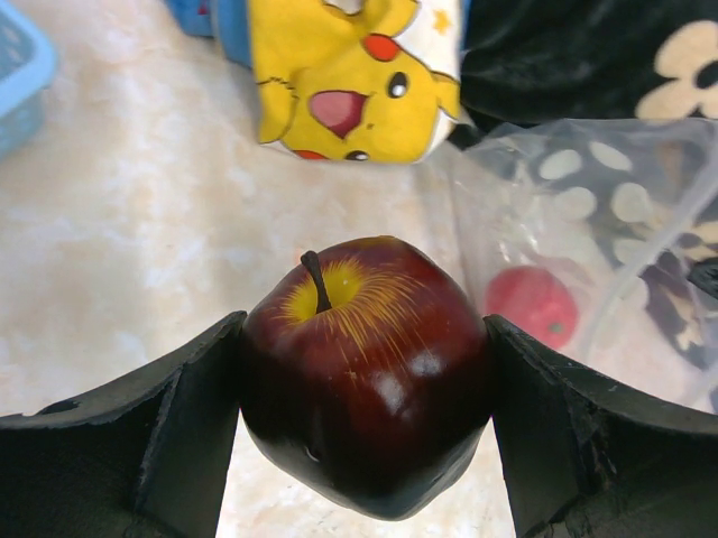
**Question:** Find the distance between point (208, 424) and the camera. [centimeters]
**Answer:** 10.9 cm.

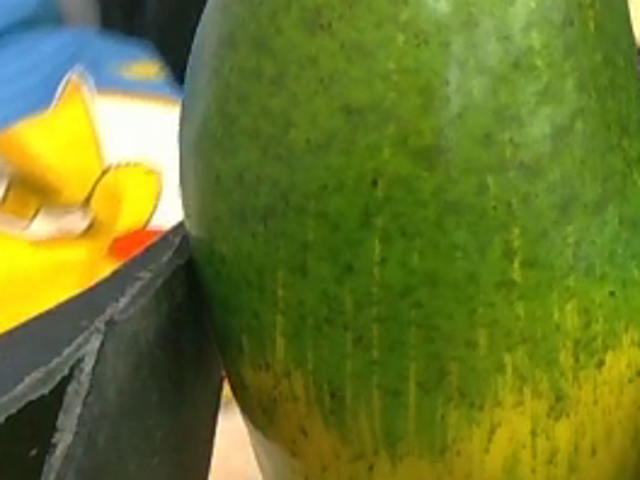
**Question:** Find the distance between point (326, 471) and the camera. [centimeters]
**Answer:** 10.8 cm.

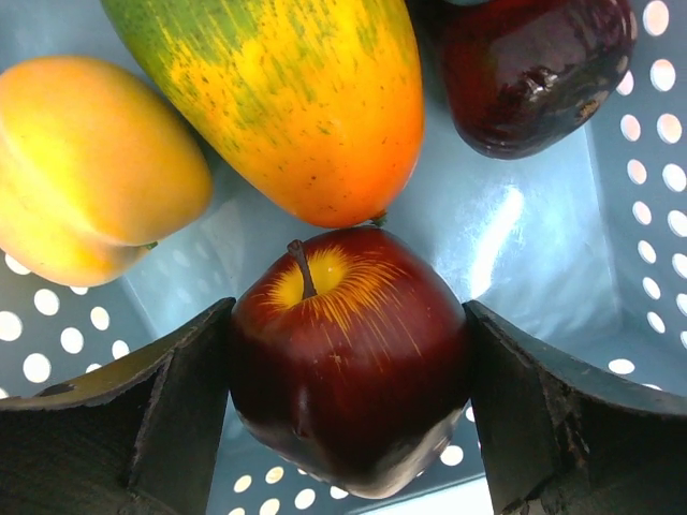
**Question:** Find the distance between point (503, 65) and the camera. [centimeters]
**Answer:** 10.7 cm.

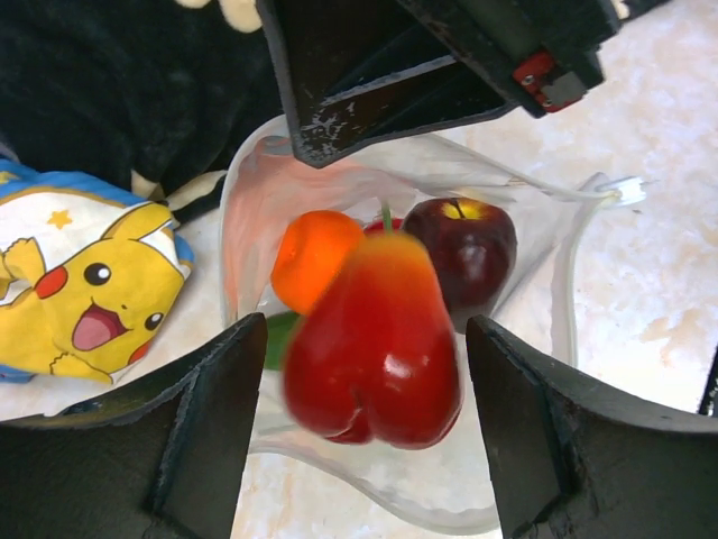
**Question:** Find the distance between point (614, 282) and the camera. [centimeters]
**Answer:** 36.3 cm.

